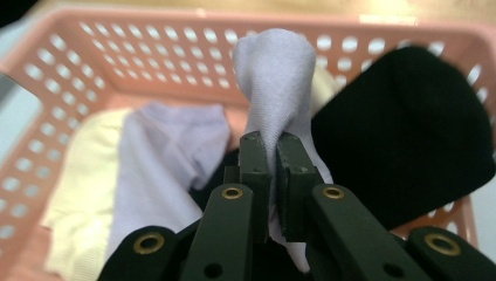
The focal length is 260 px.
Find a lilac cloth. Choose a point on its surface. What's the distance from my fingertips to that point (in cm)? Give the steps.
Where the fingertips would meet: at (267, 155), depth: about 11.2 cm
Lilac cloth: at (174, 138), depth: about 20.2 cm
Ahead = object depth - fingertip depth = 20.2 - 11.2 = 9.0 cm
Right of the fingertips: about -6.7 cm
Down from the fingertips: about -0.8 cm
Total distance = sqrt(ahead^2 + right^2 + down^2) = sqrt(9.0^2 + (-6.7)^2 + (-0.8)^2) = 11.2 cm
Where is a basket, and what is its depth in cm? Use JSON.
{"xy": [102, 57], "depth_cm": 22.0}
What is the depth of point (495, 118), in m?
0.11
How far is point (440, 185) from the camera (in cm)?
11.8
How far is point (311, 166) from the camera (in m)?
0.08
